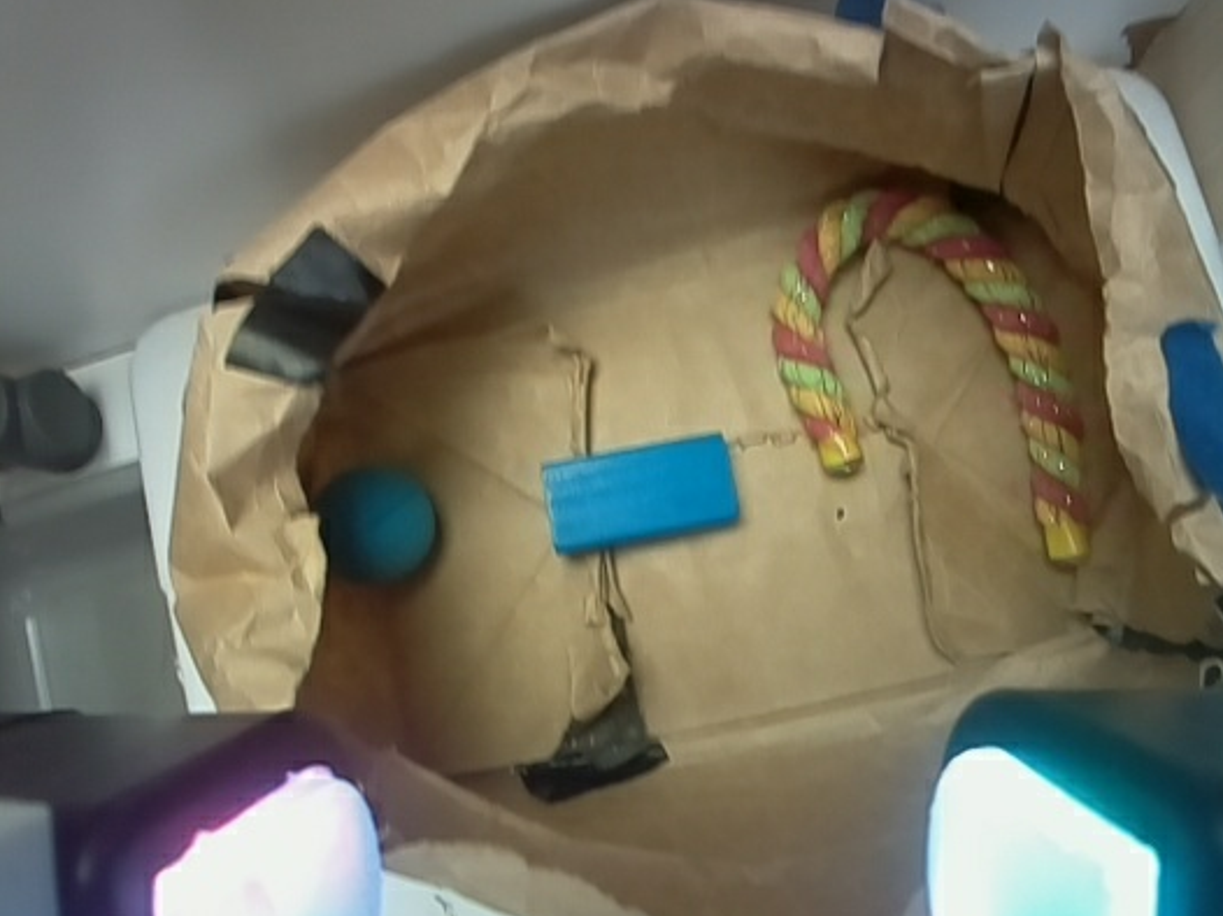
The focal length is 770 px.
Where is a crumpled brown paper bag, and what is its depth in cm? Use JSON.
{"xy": [689, 87], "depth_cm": 20.9}
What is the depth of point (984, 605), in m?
0.255
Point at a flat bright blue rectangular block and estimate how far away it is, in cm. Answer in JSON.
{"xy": [640, 496], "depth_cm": 25.5}
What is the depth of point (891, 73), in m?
0.183
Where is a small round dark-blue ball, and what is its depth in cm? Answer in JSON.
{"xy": [380, 524], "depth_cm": 25.4}
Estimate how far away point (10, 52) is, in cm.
16.3
